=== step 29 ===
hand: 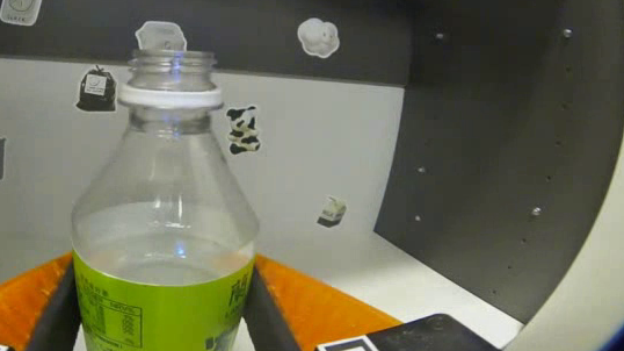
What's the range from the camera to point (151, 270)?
Close to 0.093 m.
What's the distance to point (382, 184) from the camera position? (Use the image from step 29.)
I'd estimate 0.454 m.
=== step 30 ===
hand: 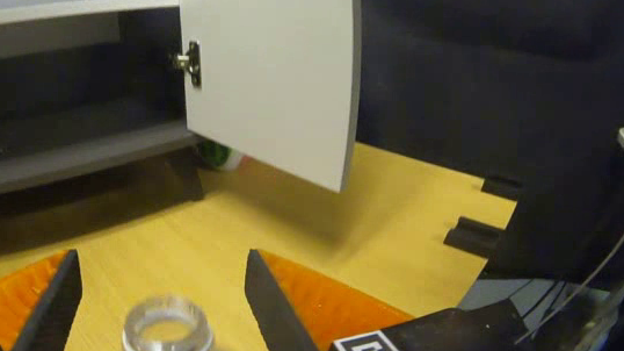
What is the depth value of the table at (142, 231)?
0.440 m from the camera.
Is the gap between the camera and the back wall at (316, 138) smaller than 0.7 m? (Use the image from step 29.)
Yes.
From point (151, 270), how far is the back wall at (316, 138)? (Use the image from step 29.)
roughly 0.298 m
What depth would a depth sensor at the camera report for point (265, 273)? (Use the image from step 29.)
Close to 0.137 m.
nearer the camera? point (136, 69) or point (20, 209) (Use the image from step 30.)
Point (20, 209) is nearer the lens.
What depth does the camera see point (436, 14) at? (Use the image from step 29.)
0.359 m from the camera.
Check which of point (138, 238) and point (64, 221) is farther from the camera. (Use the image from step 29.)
I think point (64, 221).
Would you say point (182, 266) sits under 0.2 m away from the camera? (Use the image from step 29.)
Yes.
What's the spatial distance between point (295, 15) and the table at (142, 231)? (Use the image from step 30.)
Approximately 0.349 m.
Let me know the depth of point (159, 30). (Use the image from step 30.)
That's 0.446 m.
